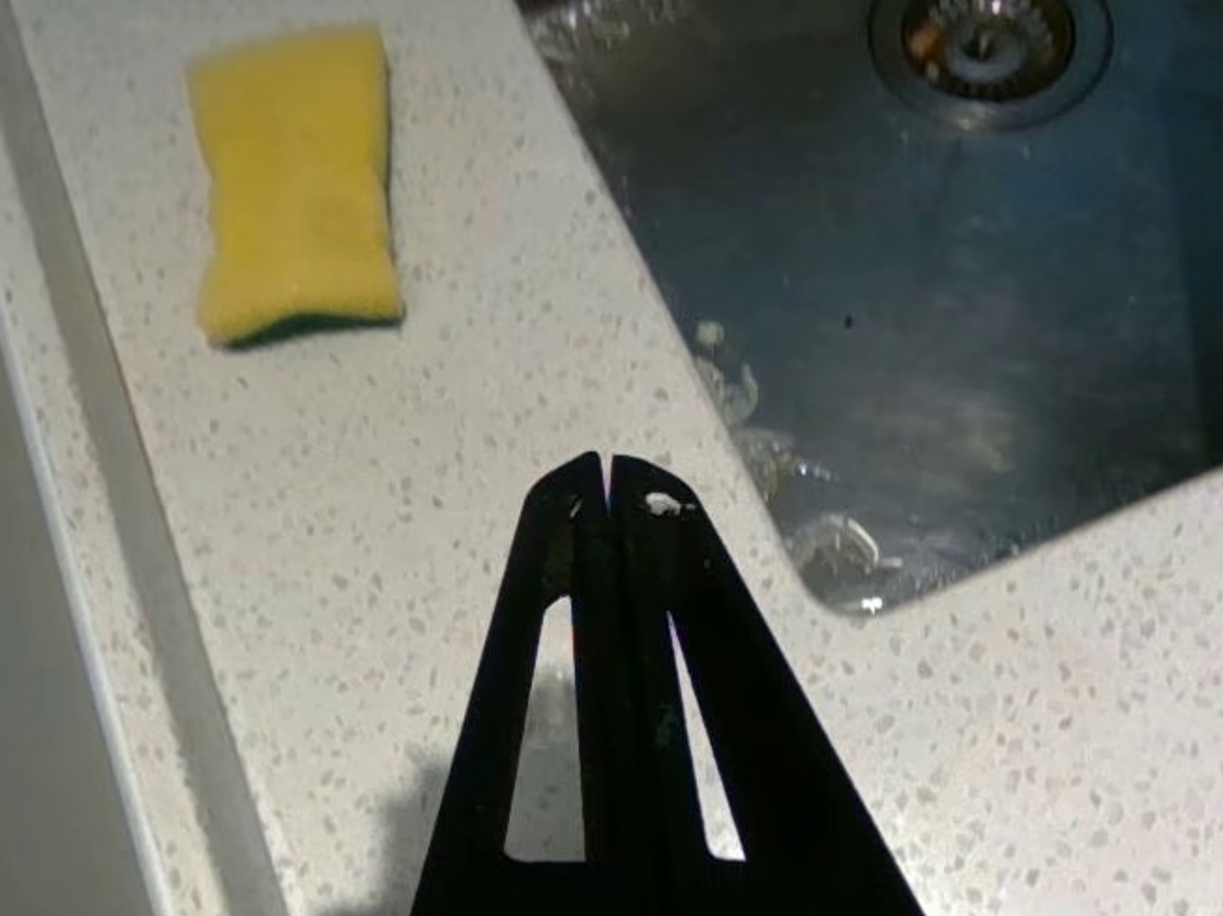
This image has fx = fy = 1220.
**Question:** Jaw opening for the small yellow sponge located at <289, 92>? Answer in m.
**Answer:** ~0.050 m.

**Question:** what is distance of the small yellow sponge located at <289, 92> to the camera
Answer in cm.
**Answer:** ~35.4 cm.

